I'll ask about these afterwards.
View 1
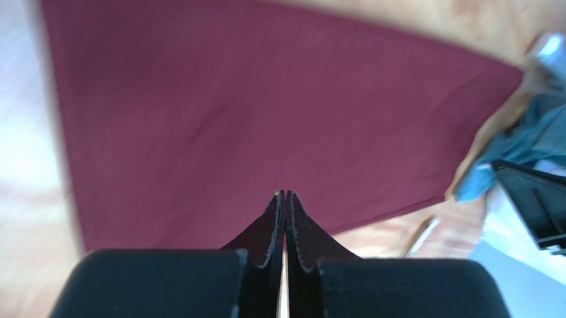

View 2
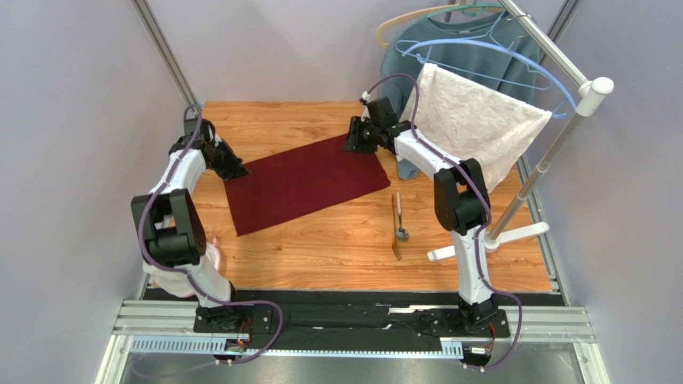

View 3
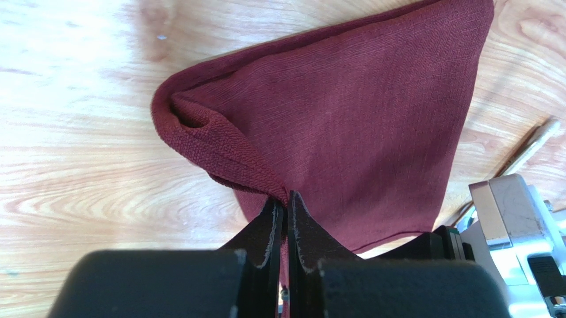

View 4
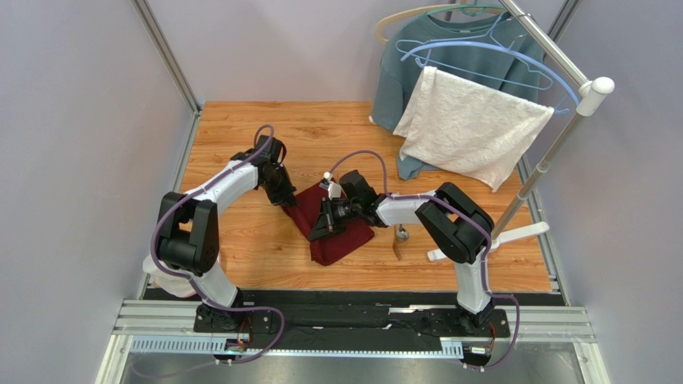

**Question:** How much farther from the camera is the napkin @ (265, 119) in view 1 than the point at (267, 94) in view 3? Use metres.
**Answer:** 0.067 meters.

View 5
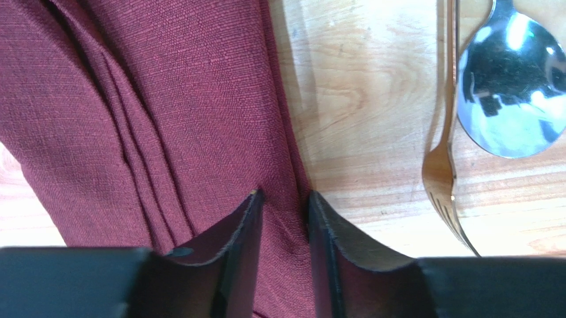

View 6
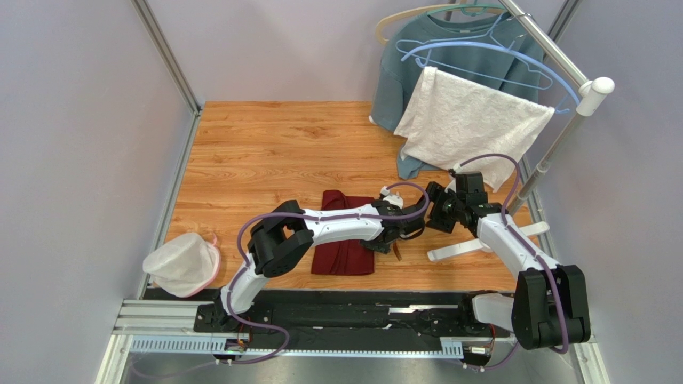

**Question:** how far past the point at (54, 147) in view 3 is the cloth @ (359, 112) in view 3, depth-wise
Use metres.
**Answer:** Approximately 0.056 meters.

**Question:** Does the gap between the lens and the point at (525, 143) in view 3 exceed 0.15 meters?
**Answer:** Yes.

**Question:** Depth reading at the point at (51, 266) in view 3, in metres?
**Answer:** Approximately 0.193 meters.

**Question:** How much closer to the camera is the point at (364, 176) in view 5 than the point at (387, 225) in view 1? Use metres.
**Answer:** 0.295 meters.

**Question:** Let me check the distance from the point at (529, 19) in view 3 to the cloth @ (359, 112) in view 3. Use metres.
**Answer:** Approximately 0.138 meters.

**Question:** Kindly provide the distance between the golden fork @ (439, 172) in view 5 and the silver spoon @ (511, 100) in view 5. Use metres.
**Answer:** Approximately 0.037 meters.

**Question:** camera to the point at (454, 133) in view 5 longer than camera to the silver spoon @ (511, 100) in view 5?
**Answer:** Yes.

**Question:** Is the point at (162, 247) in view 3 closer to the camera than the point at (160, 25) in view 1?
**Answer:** No.

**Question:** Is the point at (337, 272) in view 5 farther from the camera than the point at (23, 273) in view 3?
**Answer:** No.

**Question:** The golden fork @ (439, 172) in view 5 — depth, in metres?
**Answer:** Approximately 0.121 meters.

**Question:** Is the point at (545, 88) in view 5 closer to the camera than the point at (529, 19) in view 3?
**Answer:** Yes.

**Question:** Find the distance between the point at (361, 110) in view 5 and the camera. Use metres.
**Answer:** Approximately 0.127 meters.

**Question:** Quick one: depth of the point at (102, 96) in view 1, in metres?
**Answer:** Approximately 0.166 meters.

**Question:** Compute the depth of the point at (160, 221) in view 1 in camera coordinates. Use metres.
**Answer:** Approximately 0.225 meters.

